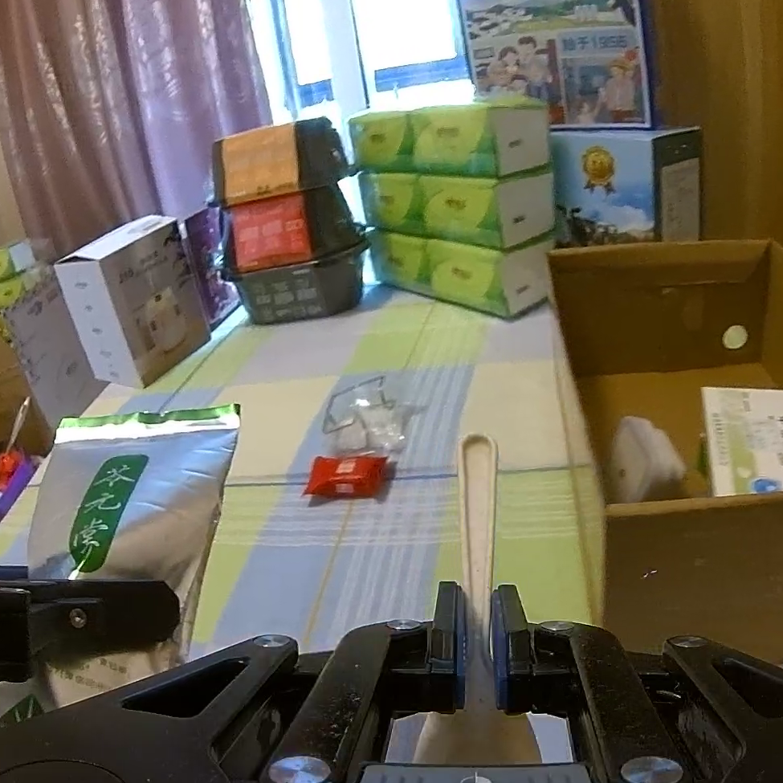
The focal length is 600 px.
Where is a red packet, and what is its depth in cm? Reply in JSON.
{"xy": [348, 475], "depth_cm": 46.4}
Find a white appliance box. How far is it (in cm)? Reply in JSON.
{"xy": [132, 309], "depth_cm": 63.3}
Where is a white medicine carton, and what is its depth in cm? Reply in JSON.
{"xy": [766, 442], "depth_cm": 32.4}
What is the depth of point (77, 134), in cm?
138.1
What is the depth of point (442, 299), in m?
0.752
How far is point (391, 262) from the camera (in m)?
0.784
